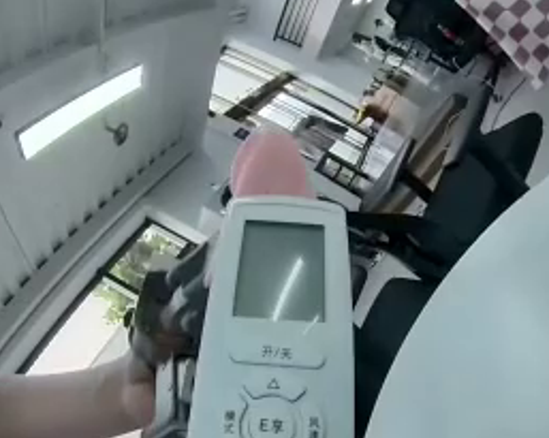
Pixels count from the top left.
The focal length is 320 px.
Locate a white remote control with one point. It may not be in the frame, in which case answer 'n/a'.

[272, 424]

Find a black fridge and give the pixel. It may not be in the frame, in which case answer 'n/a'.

n/a

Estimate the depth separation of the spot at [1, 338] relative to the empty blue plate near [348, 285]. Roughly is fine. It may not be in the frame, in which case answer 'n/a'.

n/a

